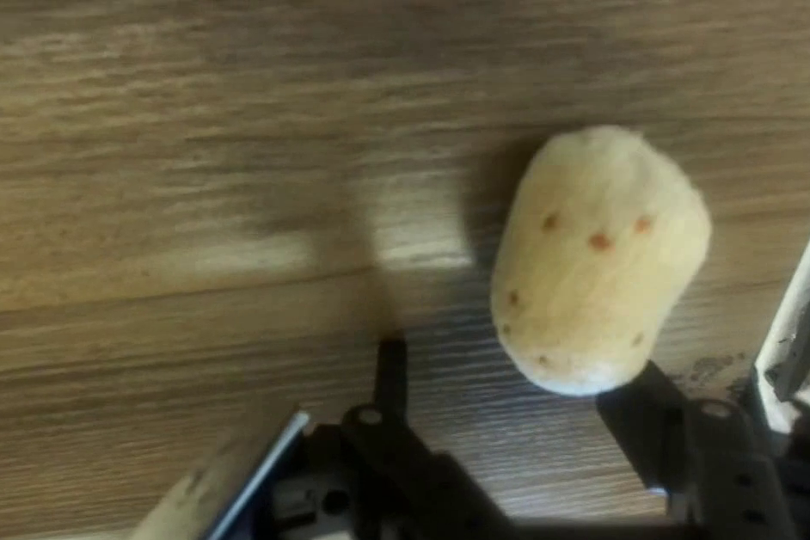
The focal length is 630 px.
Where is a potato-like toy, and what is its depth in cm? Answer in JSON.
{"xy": [600, 266], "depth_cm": 11.8}
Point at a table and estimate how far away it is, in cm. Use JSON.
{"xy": [117, 207], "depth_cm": 12.7}
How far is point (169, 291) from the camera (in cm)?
14.2
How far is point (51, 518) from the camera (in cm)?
19.0
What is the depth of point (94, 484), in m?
0.18
